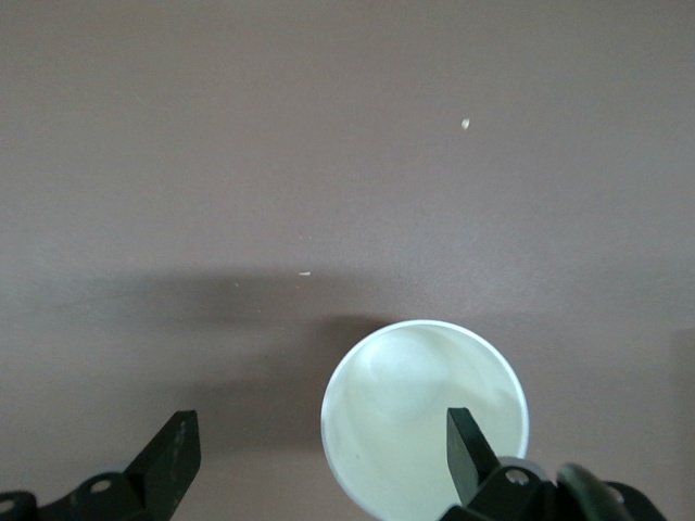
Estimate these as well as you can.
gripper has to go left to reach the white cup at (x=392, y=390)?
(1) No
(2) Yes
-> (1) No
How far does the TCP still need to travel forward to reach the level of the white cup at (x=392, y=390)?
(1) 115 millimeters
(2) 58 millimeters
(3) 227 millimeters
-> (2) 58 millimeters
